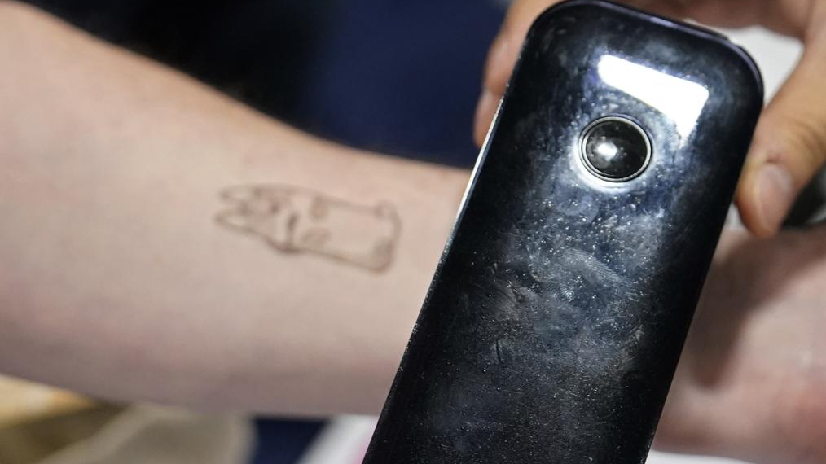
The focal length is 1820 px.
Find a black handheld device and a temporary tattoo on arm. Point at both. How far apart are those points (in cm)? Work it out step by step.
Black handheld device: pixel (549, 342), depth: about 39.6 cm
Temporary tattoo on arm: pixel (313, 223), depth: about 49.8 cm
Difference across the image: about 7.5 cm
Depth difference = 49.8 - 39.6 = 10.2 cm
Distance = sqrt(difference across the image^2 + depth difference^2) = sqrt(7.5^2 + 10.2^2) = 12.7 cm
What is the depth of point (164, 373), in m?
0.491
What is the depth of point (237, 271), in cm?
49.1
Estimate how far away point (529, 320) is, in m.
0.397
